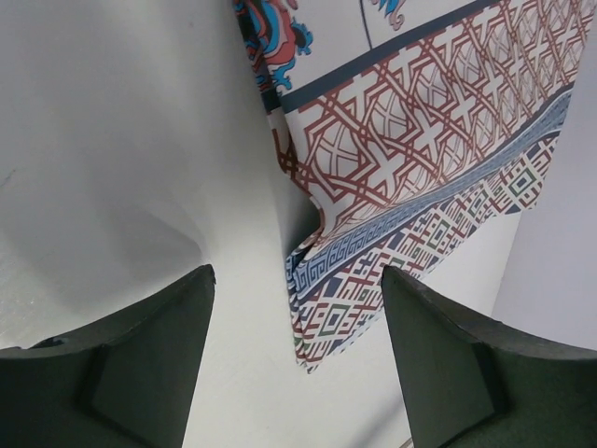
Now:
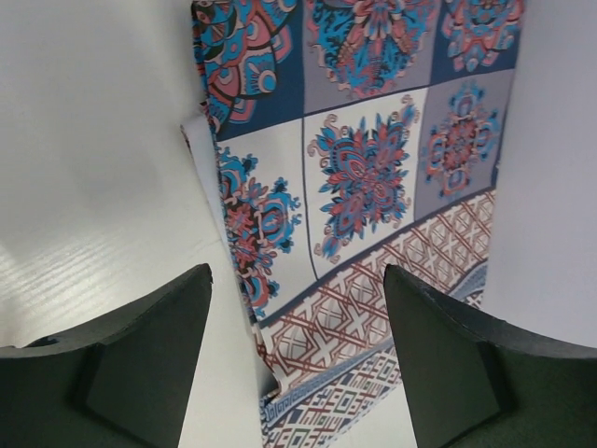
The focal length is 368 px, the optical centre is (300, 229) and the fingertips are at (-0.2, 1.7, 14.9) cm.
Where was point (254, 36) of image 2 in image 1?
out of view
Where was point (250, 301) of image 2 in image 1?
[262, 55]
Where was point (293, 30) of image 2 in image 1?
out of view
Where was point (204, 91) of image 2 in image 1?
out of view
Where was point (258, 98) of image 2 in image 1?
out of view
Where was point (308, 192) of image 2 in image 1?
out of view
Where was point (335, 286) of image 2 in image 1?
[396, 70]
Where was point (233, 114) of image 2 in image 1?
out of view
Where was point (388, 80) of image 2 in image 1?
out of view
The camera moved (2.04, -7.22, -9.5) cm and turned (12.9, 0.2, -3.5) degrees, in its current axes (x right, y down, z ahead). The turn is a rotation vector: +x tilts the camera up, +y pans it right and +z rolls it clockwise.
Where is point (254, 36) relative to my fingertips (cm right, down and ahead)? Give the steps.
Match in image 1: out of view, so can't triangulate
Depth: about 16.8 cm
Right of the camera = (x - centre x) * depth / focal length = (254 - 300) * 16.8 / 368 = -2.1 cm
Down from the camera = (y - centre y) * depth / focal length = (36 - 229) * 16.8 / 368 = -8.8 cm
From the fingertips = (right, down, depth) - fingertips = (-2.1, -8.8, 16.8) - (-0.2, 1.7, 14.9) = (-1.9, -10.5, 1.9) cm
Between the fingers? no
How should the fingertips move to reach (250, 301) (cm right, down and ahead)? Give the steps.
Match in image 1: (262, 55)
Lens distortion: small
With the camera's turn undone = (262, 55) rotated by (-12.9, -0.2, 3.5) degrees = (271, 146)
Shift in y = 146 - 301 = -155 px
Pixels from centre = 146 - 229 = -83 px
Depth = (focal length * move down - pixels from centre * move ahead) / shift = (368 * (-7.22) - (-83) * (-9.5)) / (-155) = (-2656.96 - 788.5) / (-155) = -3445.46 / (-155) = 22.2 cm
Right of the camera = (x - centre x) * depth / focal length = (250 - 300) * 22.2 / 368 = -3.0 cm
Down from the camera = (y - centre y) * depth / focal length = (301 - 229) * 22.2 / 368 = 4.3 cm
From the fingertips = (right, down, depth) - fingertips = (-3.0, 4.3, 22.2) - (-0.2, 1.7, 14.9) = (-2.8, 2.6, 7.3) cm
Between the fingers? no
